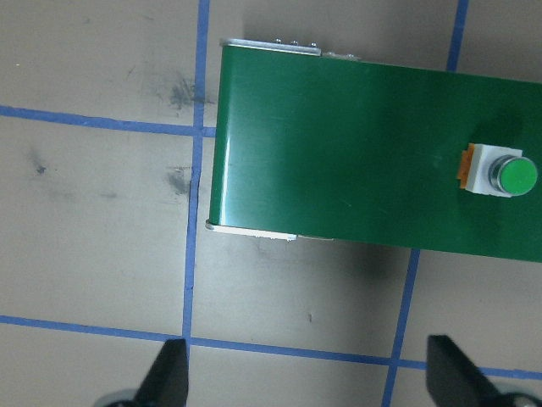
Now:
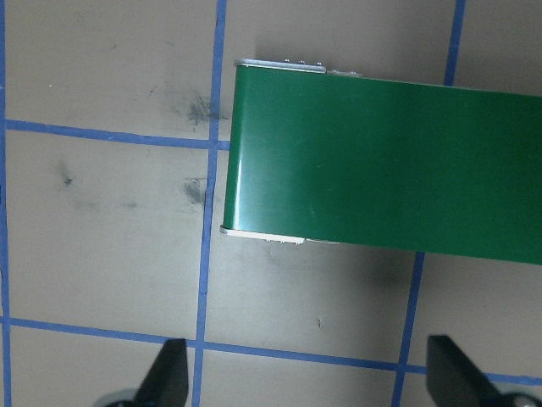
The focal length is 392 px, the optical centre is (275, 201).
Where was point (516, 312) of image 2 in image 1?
[512, 307]
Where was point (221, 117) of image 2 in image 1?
[206, 101]
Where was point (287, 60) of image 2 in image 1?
[278, 40]
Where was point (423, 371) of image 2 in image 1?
[416, 366]
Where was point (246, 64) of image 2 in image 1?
[234, 45]
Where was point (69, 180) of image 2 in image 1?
[42, 168]
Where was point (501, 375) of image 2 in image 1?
[495, 369]
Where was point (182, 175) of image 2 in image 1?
[165, 164]
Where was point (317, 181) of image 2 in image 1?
[310, 173]
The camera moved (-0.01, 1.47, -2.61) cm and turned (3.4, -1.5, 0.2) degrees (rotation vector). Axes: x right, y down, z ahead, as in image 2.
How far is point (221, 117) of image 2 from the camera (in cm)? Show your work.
Match in image 1: (206, 101)
Lens distortion: small
Without the rotation = (206, 101) rotated by (-3.4, 1.5, -0.2) degrees = (217, 126)
Shift in y = 126 - 117 = 9 px, too small to triangulate
Depth ≈ 42.3 cm
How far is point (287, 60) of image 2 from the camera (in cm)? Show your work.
Match in image 1: (278, 40)
Lens distortion: small
Without the rotation = (278, 40) rotated by (-3.4, 1.5, -0.2) degrees = (288, 66)
Shift in y = 66 - 60 = 6 px, too small to triangulate
Depth ≈ 41.0 cm
